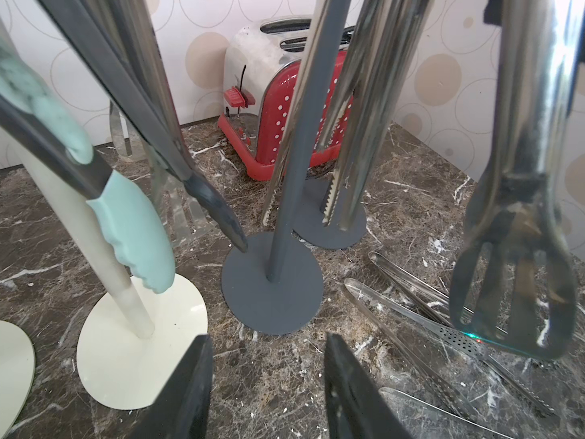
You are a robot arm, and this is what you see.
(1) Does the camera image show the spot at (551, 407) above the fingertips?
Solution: no
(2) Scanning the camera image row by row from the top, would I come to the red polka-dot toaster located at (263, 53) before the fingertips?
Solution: yes
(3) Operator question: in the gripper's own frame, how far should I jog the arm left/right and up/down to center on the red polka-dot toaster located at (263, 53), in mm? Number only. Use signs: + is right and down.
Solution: (-5, -86)
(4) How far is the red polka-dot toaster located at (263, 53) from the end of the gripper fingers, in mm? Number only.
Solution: 383
